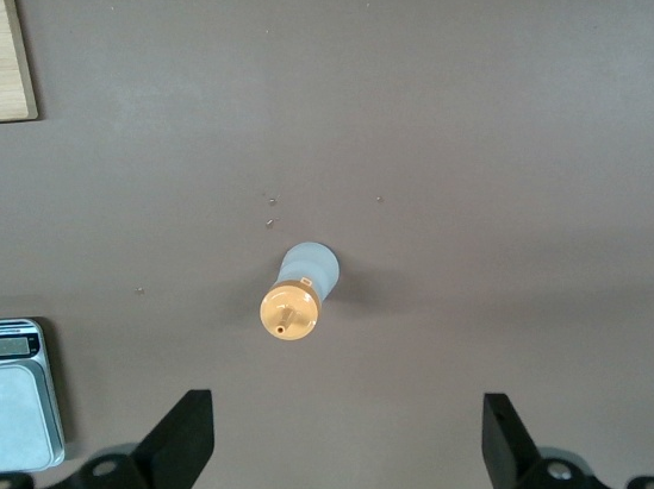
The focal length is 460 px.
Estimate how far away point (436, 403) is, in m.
0.612
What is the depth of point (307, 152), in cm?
55.1
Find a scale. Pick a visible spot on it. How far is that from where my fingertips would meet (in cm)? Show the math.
Where the fingertips would meet: pixel (351, 402), depth ≈ 16.4 cm
Scale: pixel (30, 436), depth ≈ 57.5 cm
Forward = object depth − fingertip depth = 57.5 − 16.4 = 41.1 cm
Right of the fingertips ≈ -43.1 cm
Down from the fingertips ≈ 19.3 cm
Distance = √(forward² + right² + down²) = √(41.1² + (-43.1)² + 19.3²) = 62.6 cm
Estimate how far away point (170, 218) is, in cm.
56.4
